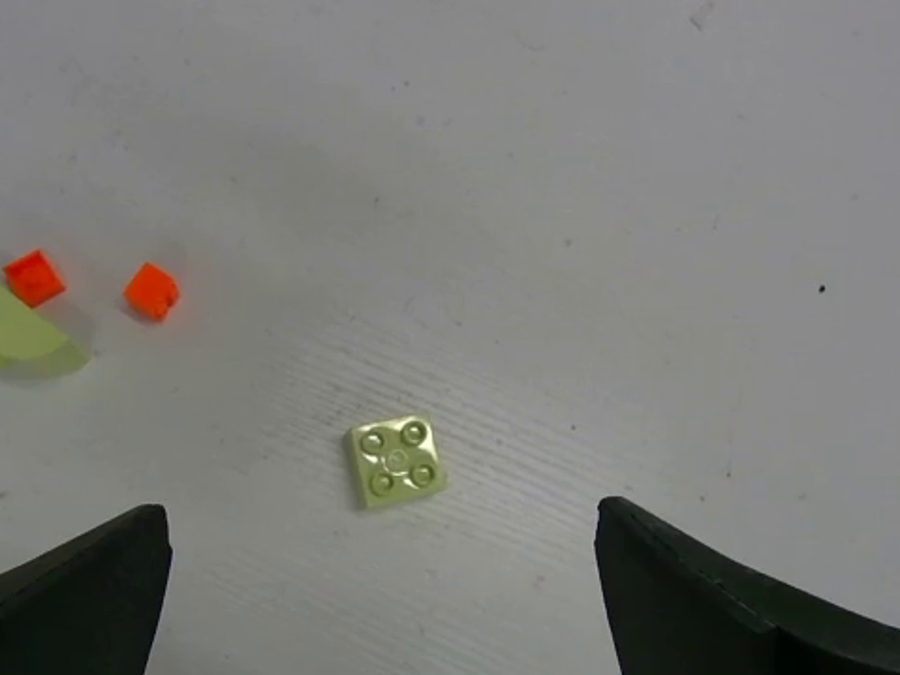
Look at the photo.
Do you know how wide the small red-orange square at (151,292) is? Looks like 16 mm.
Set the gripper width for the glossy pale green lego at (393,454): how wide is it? Approximately 31 mm.
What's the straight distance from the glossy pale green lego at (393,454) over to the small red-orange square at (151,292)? approx 110 mm
